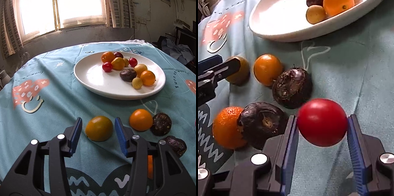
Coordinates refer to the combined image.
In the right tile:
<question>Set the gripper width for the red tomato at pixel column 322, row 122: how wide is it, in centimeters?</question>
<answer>around 2.9 centimeters</answer>
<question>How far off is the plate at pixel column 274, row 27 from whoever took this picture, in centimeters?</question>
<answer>around 31.1 centimeters</answer>
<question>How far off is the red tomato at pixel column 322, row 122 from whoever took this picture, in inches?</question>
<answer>around 4.2 inches</answer>
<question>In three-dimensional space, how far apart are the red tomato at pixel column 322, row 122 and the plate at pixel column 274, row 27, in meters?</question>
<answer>around 0.239 meters</answer>
